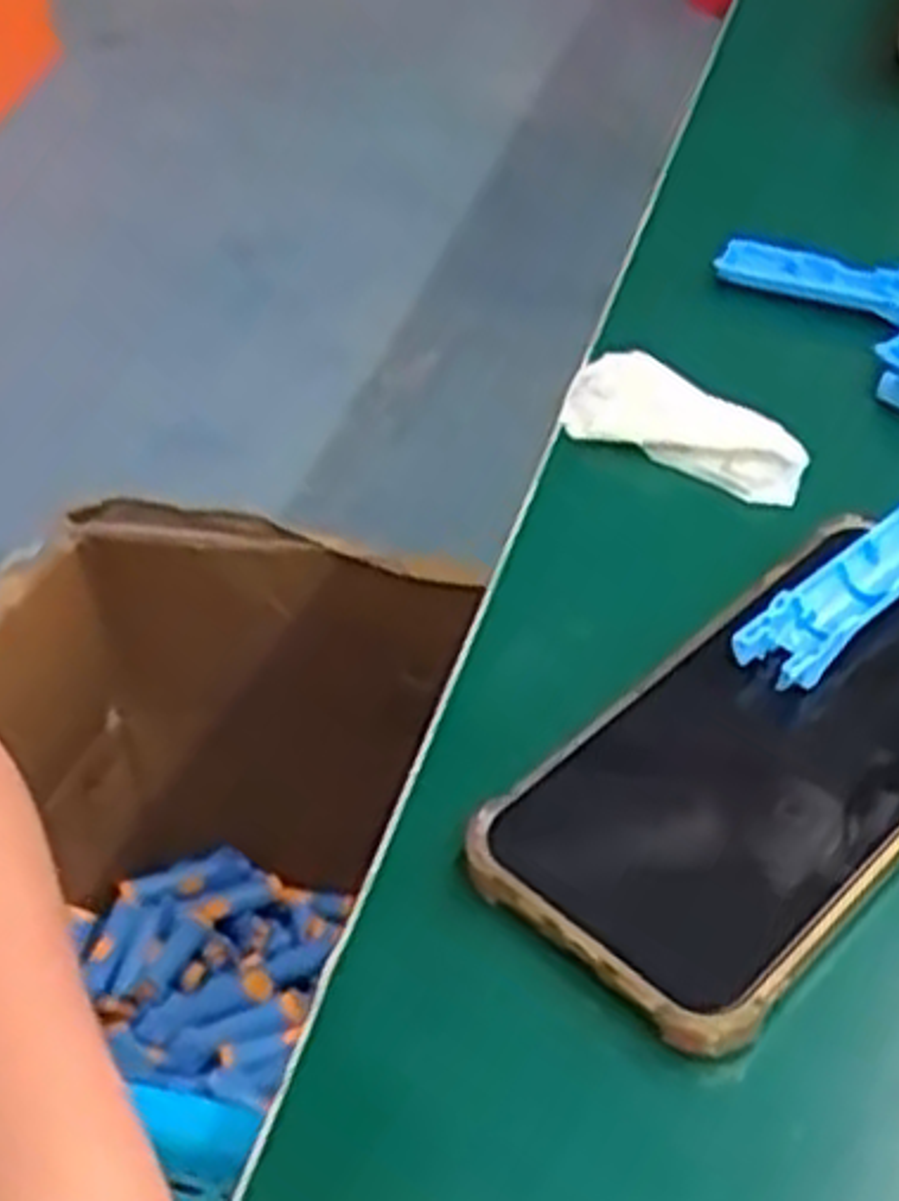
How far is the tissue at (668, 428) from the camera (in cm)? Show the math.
Opposite edges: (572, 382), (807, 468)
Real size ≈ 7.0 cm
Size in the image = √((807 − 572)² + (468 − 382)²) = 250 px
Focal length ≈ 1470 px
Depth = focal length × real size ÷ size in the image = 1470 × 7.0 ÷ 250 = 41.2 cm
